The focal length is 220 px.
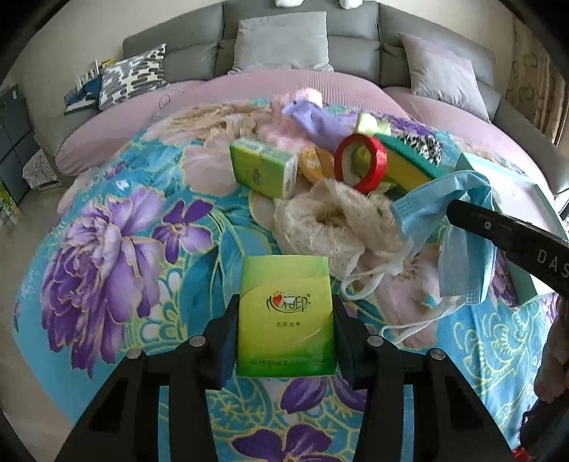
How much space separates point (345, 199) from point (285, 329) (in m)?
0.099

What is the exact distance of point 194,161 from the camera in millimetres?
239

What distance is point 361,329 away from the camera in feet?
0.277

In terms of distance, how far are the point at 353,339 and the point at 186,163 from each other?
25.8 cm

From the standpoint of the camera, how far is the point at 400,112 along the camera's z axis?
0.432 m

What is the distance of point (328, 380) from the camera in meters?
0.113

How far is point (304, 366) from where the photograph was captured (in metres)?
0.087

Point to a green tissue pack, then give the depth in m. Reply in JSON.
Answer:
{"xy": [286, 313], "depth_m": 0.099}

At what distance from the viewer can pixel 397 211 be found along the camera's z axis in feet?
0.393

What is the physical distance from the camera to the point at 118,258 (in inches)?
6.36

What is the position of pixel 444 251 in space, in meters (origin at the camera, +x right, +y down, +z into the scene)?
(0.112, 0.004, 0.122)

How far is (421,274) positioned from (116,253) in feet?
0.896

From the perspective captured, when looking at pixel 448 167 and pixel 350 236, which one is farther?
pixel 448 167

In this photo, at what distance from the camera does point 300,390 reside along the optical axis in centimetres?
10.9

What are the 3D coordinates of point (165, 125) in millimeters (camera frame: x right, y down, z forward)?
(-222, -225, 324)

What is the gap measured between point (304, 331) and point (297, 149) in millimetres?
190

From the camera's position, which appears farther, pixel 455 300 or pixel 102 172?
pixel 102 172

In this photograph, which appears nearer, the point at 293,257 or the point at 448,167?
the point at 293,257
